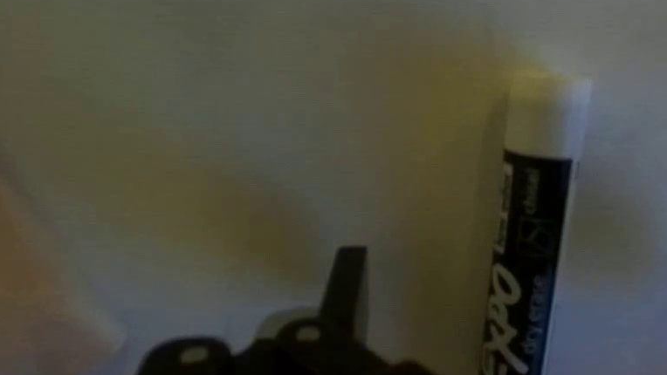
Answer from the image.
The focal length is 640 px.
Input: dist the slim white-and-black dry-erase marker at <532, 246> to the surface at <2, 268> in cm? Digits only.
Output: 13.1
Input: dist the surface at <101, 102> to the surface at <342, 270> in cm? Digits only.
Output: 7.4
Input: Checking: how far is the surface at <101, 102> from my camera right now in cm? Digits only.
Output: 16.6
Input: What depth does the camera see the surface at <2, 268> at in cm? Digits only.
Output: 17.3
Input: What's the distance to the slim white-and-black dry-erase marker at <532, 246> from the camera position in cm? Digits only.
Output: 14.8
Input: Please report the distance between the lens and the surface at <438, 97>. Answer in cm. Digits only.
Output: 15.8
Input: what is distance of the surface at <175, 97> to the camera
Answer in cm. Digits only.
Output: 16.4
